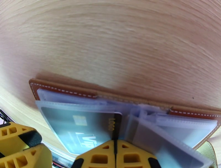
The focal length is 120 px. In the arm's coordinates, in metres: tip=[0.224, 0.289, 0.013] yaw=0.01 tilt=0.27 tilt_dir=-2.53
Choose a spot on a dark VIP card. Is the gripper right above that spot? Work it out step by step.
Dark VIP card: pixel (83, 127)
Going straight down, the gripper lands at: (118, 137)
Error right in the picture ≈ -0.024 m
Error up in the picture ≈ 0.023 m
Picture right, in the arm's axes = (cos(yaw), sin(yaw)) = (cos(0.01), sin(0.01)) = (1.000, 0.010)
Picture up, in the arm's axes = (-sin(yaw), cos(yaw)) = (-0.010, 1.000)
Move = error right × picture right + error up × picture up = -0.024 × (1.000, 0.010) + 0.023 × (-0.010, 1.000) = (-0.024, 0.023) m
Goal = tip + move = (0.224, 0.289) + (-0.024, 0.023) = (0.200, 0.312) m
Length of the move = √((-0.024)² + 0.023²) = 0.033 m
Lined up (within 0.02 m)? 0.033 ≥ 0.02, so no
